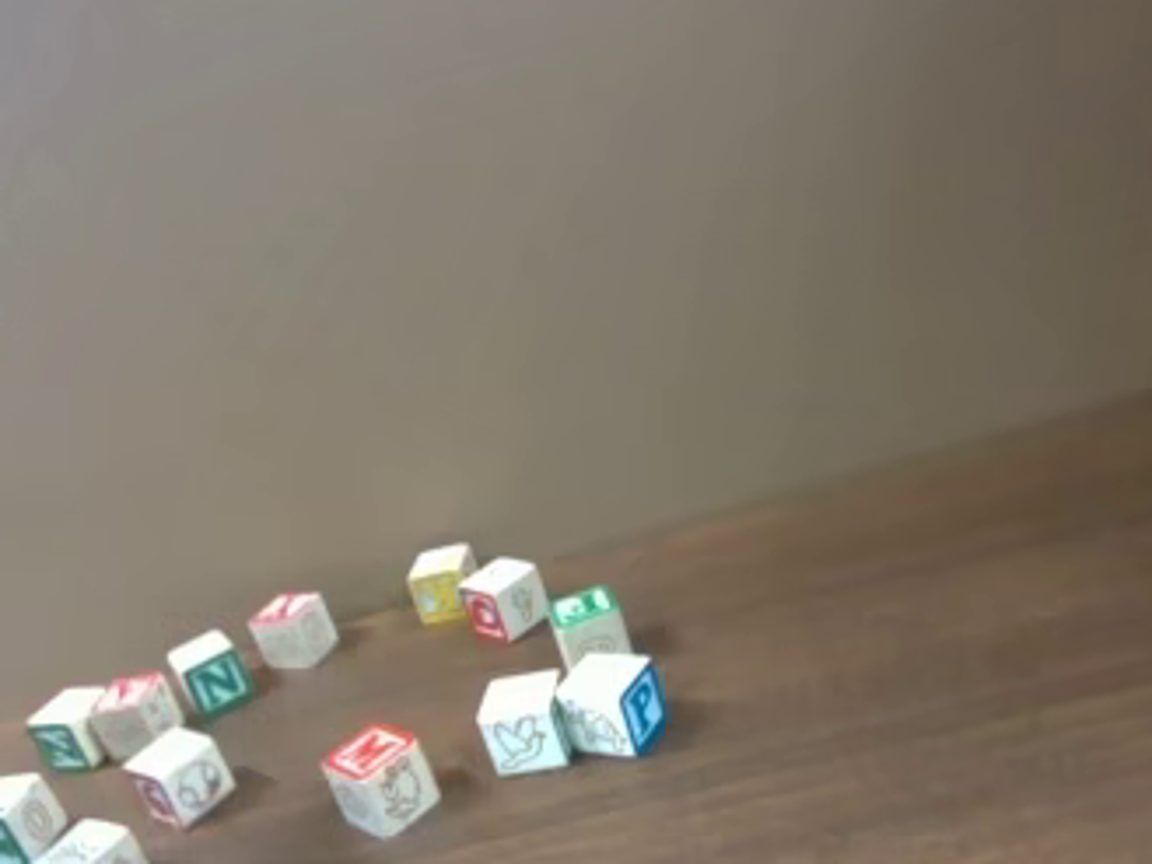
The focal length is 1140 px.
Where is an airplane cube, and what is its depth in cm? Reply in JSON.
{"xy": [379, 767], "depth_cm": 43.7}
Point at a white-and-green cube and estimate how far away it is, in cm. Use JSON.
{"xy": [5, 827], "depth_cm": 48.8}
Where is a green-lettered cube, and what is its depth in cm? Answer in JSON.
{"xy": [61, 729], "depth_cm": 55.8}
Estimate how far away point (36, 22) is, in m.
0.511
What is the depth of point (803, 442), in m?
0.629
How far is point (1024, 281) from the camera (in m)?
0.600
